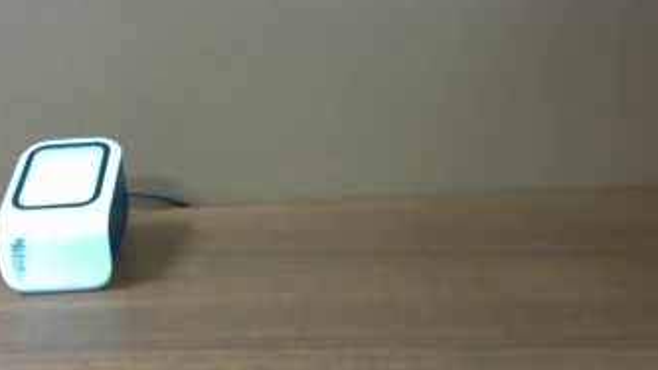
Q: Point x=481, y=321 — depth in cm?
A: Somewhere near 44.9 cm.
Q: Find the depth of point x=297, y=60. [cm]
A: I'd estimate 59.4 cm.
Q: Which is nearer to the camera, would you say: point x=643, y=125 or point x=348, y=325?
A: It looks like point x=348, y=325 is nearer.
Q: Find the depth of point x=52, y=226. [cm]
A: I'd say 47.1 cm.
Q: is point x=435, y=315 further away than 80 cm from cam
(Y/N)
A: N.
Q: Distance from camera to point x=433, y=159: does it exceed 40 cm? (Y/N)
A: Y.
